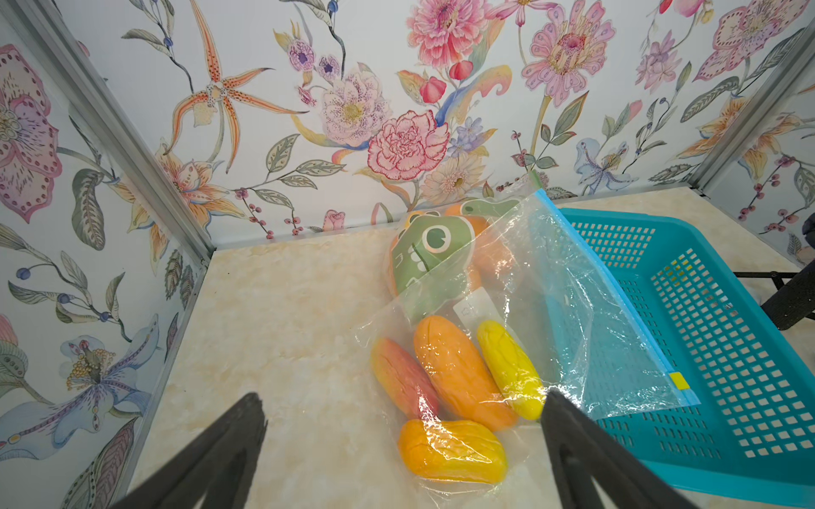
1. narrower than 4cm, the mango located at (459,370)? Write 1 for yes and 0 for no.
0
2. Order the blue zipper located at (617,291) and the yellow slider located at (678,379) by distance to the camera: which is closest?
the yellow slider
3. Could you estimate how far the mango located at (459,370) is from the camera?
34.8cm
